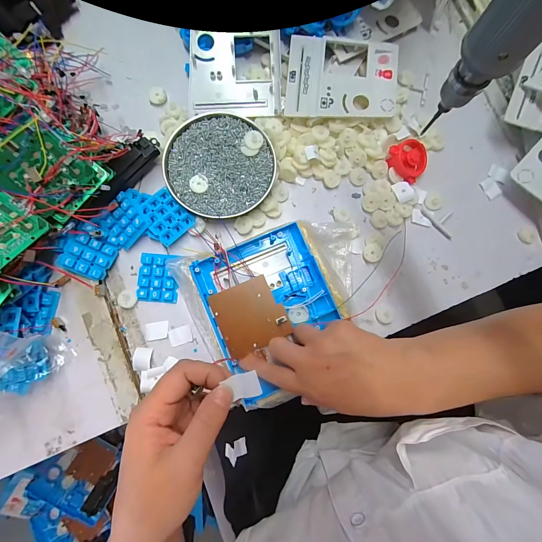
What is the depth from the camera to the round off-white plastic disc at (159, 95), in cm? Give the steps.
Opposite edges: (158, 86), (158, 106)
True size parallel to the image plane ~ 2.7 cm
Apparent size = 106 - 86 = 20 px
Focal length ~ 290 px
Depth = focal length * true size / apparent size = 290 * 2.7 / 20 = 39.1 cm
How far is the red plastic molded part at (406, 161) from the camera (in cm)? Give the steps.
Opposite edges: (390, 146), (422, 174)
True size parallel to the image plane ~ 5.6 cm
Apparent size = sqrt((422 - 390)**2 + (174 - 146)**2) = 43 px
Depth = focal length * true size / apparent size = 290 * 5.6 / 43 = 37.8 cm
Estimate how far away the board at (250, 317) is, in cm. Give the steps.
Opposite edges: (238, 284), (265, 348)
True size parallel to the image plane ~ 7.7 cm
Apparent size = sqrt((265 - 238)**2 + (348 - 284)**2) = 69 px
Depth = focal length * true size / apparent size = 290 * 7.7 / 69 = 32.4 cm
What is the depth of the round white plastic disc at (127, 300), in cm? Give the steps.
Opposite edges: (117, 299), (137, 299)
True size parallel to the image plane ~ 2.5 cm
Apparent size = 137 - 117 = 20 px
Depth = focal length * true size / apparent size = 290 * 2.5 / 20 = 36.2 cm
